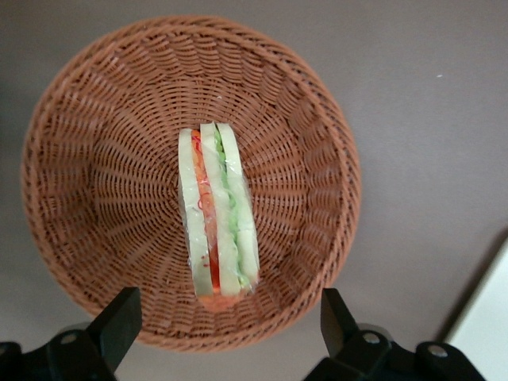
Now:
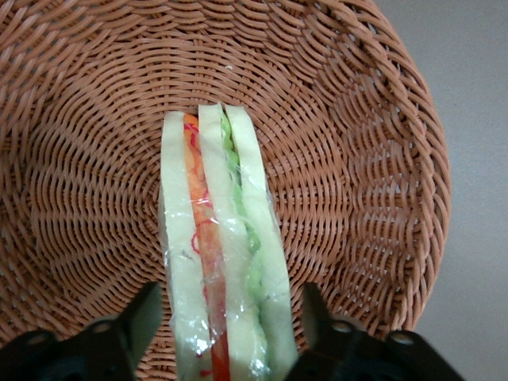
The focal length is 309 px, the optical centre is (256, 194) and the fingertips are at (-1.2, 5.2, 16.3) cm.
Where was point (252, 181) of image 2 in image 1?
[233, 169]
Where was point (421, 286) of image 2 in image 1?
[346, 233]
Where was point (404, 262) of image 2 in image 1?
[336, 218]
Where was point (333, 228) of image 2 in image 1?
[295, 201]
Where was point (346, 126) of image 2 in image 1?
[299, 132]
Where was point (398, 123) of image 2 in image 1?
[324, 129]
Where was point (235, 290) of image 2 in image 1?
[221, 227]
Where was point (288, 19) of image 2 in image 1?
[253, 68]
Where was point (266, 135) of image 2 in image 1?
[245, 140]
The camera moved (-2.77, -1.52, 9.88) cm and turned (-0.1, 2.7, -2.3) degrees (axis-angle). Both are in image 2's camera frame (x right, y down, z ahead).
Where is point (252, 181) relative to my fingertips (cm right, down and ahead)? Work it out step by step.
In image 1: (233, 169)
Lens distortion: small
With the camera's turn undone = (233, 169) rotated by (0.1, -2.7, 2.3) degrees = (219, 167)
Shift in x = 219 - 252 = -33 px
Pixels from centre = 219 - 256 = -37 px
Depth = (focal length × move right - pixels from centre × move ahead) / shift = (309 × (-2.77) - (-37) × 9.88) / (-33) = (-855.93 - (-365.56)) / (-33) = -490.37 / (-33) = 14.9 cm
Right of the camera = (x - centre x) × depth / focal length = (252 - 256) × 14.9 / 309 = -0.2 cm
Down from the camera = (y - centre y) × depth / focal length = (181 - 194) × 14.9 / 309 = -0.6 cm
Offset = (right, down, depth) - fingertips = (-0.2, -0.6, 14.9) - (-1.2, 5.2, 16.3) = (1.0, -5.8, -1.4) cm
Between the fingers? no
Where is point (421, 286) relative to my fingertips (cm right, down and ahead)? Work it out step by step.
In image 1: (346, 233)
Lens distortion: small
With the camera's turn undone = (346, 233) rotated by (0.1, -2.7, 2.3) degrees = (329, 235)
Shift in x = 329 - 421 = -92 px
Pixels from centre = 329 - 256 = 73 px
Depth = (focal length × move right - pixels from centre × move ahead) / shift = (309 × (-2.77) - 73 × 9.88) / (-92) = (-855.93 - 721.24) / (-92) = -1577.17 / (-92) = 17.1 cm
Right of the camera = (x - centre x) × depth / focal length = (421 - 256) × 17.1 / 309 = 9.1 cm
Down from the camera = (y - centre y) × depth / focal length = (286 - 194) × 17.1 / 309 = 5.1 cm
Offset = (right, down, depth) - fingertips = (9.1, 5.1, 17.1) - (-1.2, 5.2, 16.3) = (10.3, -0.1, 0.8) cm
Between the fingers? no
